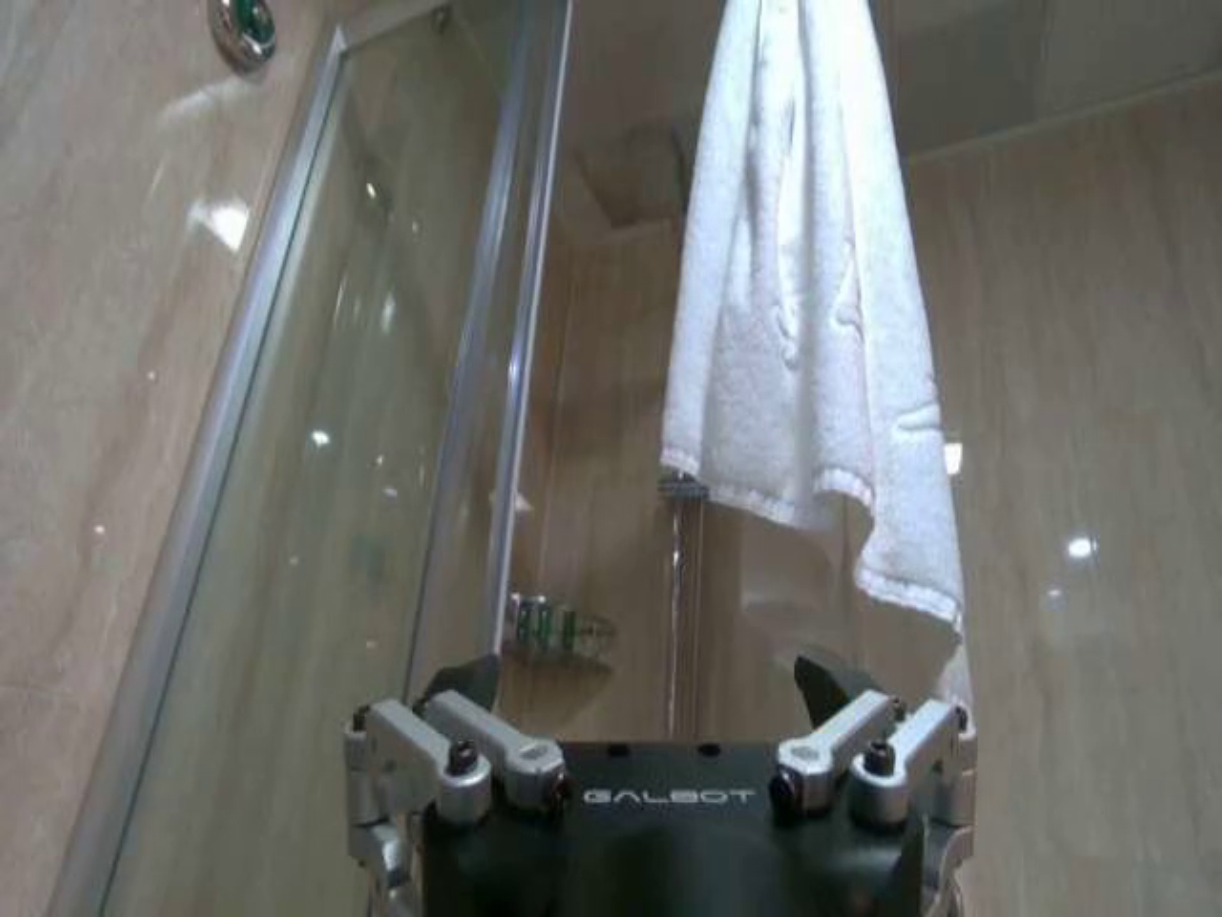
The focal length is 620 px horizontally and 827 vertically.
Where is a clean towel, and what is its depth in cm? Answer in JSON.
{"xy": [799, 390], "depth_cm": 61.5}
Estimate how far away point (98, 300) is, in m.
0.715
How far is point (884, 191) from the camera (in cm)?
67.5
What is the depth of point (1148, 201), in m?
1.312
